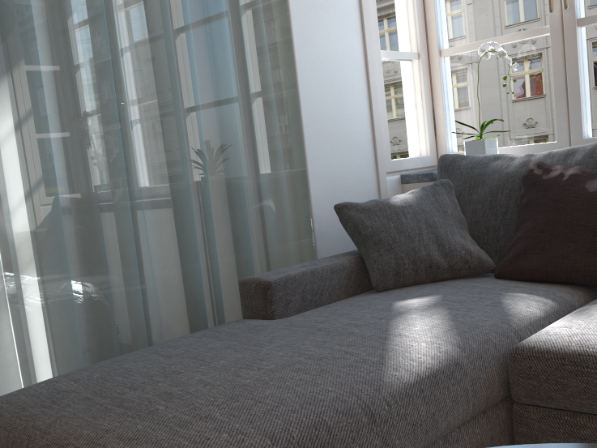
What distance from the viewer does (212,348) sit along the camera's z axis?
1.93 m

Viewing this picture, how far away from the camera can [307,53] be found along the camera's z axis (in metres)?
2.97

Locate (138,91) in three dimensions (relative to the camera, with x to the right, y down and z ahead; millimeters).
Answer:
(-527, -433, 2395)

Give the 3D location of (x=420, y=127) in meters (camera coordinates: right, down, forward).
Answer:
(3.71, -2.91, 21.79)

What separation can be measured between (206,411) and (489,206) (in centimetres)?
157

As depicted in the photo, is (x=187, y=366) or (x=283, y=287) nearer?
(x=187, y=366)

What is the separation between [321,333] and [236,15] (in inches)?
52.9

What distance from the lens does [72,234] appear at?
7.26ft

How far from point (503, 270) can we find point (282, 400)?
4.06ft

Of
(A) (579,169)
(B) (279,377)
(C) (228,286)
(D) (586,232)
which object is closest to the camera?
(B) (279,377)

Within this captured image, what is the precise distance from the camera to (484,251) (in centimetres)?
263

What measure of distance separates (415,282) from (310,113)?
88cm

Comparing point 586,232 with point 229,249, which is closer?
point 586,232

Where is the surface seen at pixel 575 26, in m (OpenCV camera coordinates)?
(1.17, -0.84, 3.05)

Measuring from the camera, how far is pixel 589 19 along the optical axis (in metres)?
3.02

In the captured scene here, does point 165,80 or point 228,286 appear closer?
point 165,80

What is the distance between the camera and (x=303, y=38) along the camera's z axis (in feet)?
9.70

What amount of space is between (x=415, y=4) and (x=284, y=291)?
6.06 ft

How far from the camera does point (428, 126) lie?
11.7 feet

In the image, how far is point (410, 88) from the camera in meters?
38.8

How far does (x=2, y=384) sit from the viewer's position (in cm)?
205

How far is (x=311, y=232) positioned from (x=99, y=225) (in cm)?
97

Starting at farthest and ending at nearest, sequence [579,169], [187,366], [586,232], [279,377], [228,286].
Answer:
1. [228,286]
2. [579,169]
3. [586,232]
4. [187,366]
5. [279,377]
